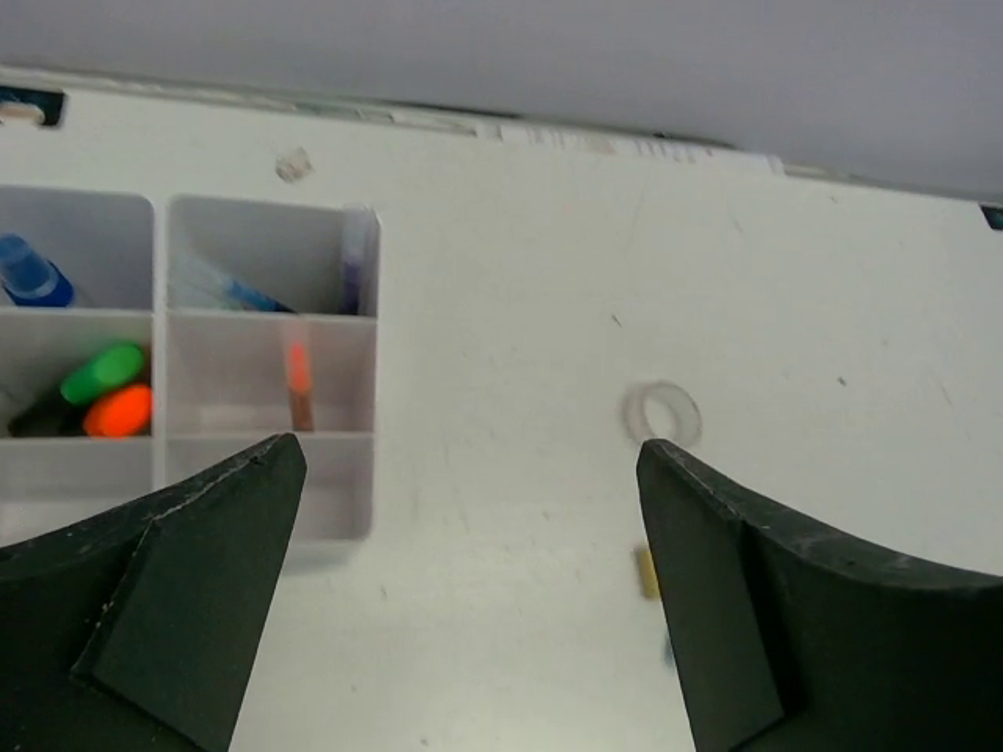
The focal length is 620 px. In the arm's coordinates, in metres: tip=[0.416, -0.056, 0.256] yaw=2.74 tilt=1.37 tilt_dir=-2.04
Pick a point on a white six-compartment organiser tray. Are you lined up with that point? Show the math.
White six-compartment organiser tray: at (119, 243)
Going straight down, the gripper lands at: (367, 590)
Offset right in the picture ≈ -0.137 m
Offset up in the picture ≈ 0.131 m
Picture right, in the arm's axes = (cos(yaw), sin(yaw)) = (cos(2.74), sin(2.74)) = (-0.920, 0.391)
Picture up, in the arm's axes = (-sin(yaw), cos(yaw)) = (-0.391, -0.920)
Move = offset right · picture right + offset up · picture up = -0.137 · (-0.920, 0.391) + 0.131 · (-0.391, -0.920) = (0.075, -0.174) m
Target = tip + move = (0.416, -0.056) + (0.075, -0.174) = (0.491, -0.230) m
Length of the move = √(0.075² + (-0.174)²) = 0.189 m
Lined up (within 0.02 m)? 0.189 ≥ 0.02, so no
